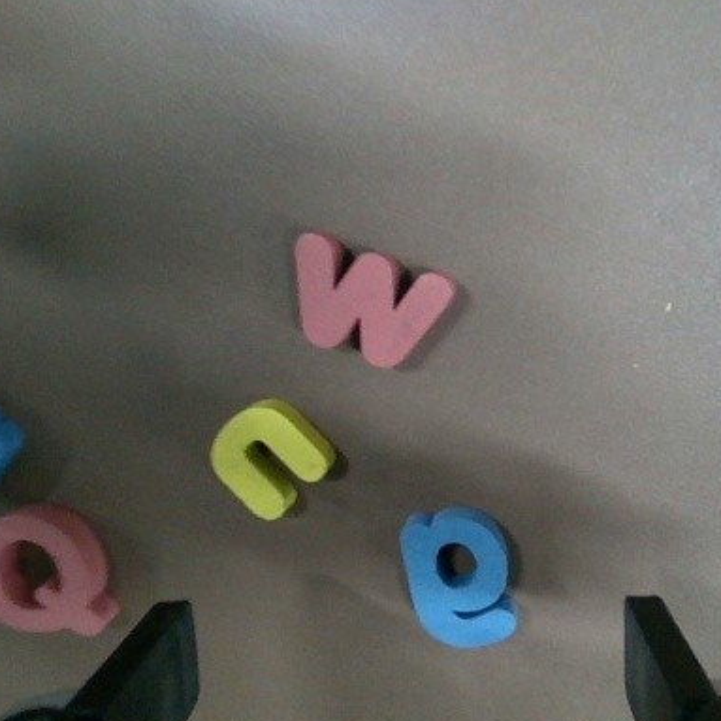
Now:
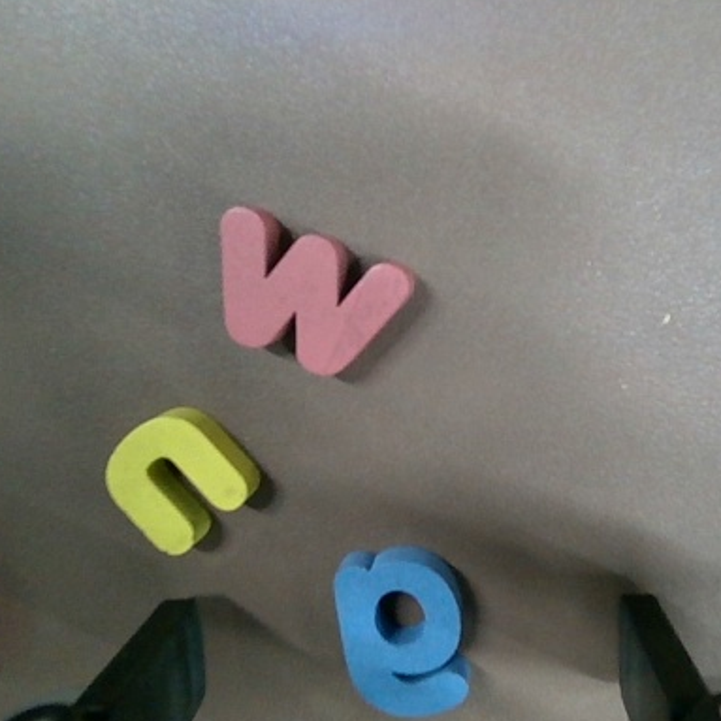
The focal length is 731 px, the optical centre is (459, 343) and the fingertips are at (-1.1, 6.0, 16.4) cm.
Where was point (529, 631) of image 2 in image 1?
[565, 574]
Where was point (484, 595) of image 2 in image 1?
[525, 545]
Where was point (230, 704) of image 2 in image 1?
[318, 640]
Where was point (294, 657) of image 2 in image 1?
[370, 600]
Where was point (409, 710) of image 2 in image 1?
[467, 642]
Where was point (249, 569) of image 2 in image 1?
[331, 529]
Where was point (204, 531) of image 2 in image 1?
[292, 500]
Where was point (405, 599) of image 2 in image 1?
[460, 549]
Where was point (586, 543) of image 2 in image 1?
[609, 498]
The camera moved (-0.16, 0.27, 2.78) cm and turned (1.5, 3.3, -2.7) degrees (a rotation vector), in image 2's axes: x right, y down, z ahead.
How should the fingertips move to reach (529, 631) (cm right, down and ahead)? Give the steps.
Same point in image 1: (565, 574)
Lens distortion: small
With the camera's turn undone = (565, 574) rotated by (-1.5, -3.3, 2.7) degrees = (512, 597)
Parallax in y = 597 − 631 = -34 px
Pixels from centre = 597 − 343 = 254 px
Depth = (focal length × move down − pixels from centre × move ahead) / parallax = (731 × 0.27 − 254 × 2.78) / (-34) = (197.37 − 706.12) / (-34) = -508.75 / (-34) = 15.0 cm
Right of the camera = (x − centre x) × depth / focal length = (529 − 459) × 15.0 / 731 = 1.4 cm
Down from the camera = (y − centre y) × depth / focal length = (631 − 343) × 15.0 / 731 = 5.9 cm
From the fingertips = (right, down, depth) − fingertips = (1.4, 5.9, 15.0) − (-1.1, 6.0, 16.4) = (2.5, -0.1, -1.4) cm
Between the fingers? maybe
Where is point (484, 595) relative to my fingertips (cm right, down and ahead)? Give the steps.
Same point in image 1: (525, 545)
Lens distortion: small
With the camera's turn undone = (525, 545) rotated by (-1.5, -3.3, 2.7) degrees = (473, 567)
Parallax in y = 567 − 595 = -28 px
Pixels from centre = 567 − 343 = 224 px
Depth = (focal length × move down − pixels from centre × move ahead) / parallax = (731 × 0.27 − 224 × 2.78) / (-28) = (197.37 − 622.72) / (-28) = -425.35 / (-28) = 15.2 cm
Right of the camera = (x − centre x) × depth / focal length = (484 − 459) × 15.2 / 731 = 0.5 cm
Down from the camera = (y − centre y) × depth / focal length = (595 − 343) × 15.2 / 731 = 5.2 cm
From the fingertips = (right, down, depth) − fingertips = (0.5, 5.2, 15.2) − (-1.1, 6.0, 16.4) = (1.6, -0.8, -1.2) cm
Between the fingers? yes
